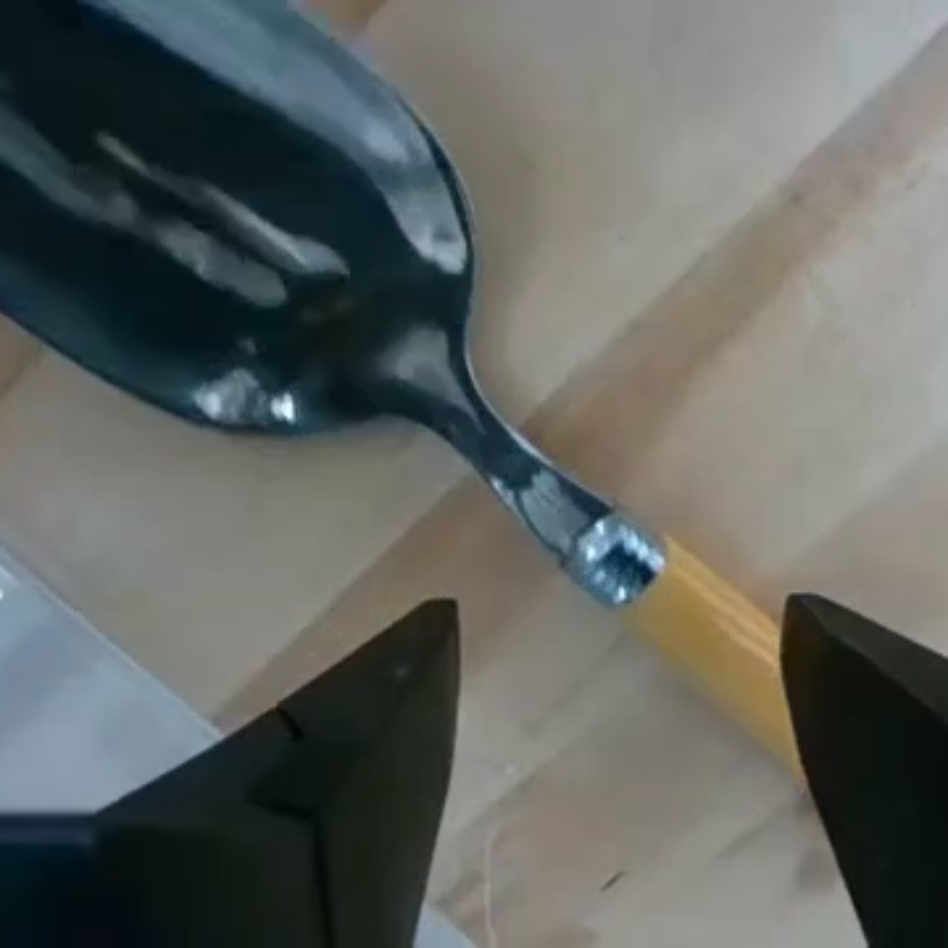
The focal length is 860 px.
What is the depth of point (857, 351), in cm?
11.2
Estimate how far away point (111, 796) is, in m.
0.12
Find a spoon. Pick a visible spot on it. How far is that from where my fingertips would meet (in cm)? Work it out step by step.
Where the fingertips would meet: pixel (626, 631), depth ≈ 11.0 cm
Spoon: pixel (225, 264), depth ≈ 8.1 cm
Ahead = object depth - fingertip depth = 8.1 - 11.0 = -2.9 cm
Right of the fingertips ≈ -4.1 cm
Down from the fingertips ≈ -4.0 cm
Total distance = √(ahead² + right² + down²) = √((-2.9)² + (-4.1)² + (-4.0)²) = 6.4 cm
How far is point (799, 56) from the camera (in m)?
0.09
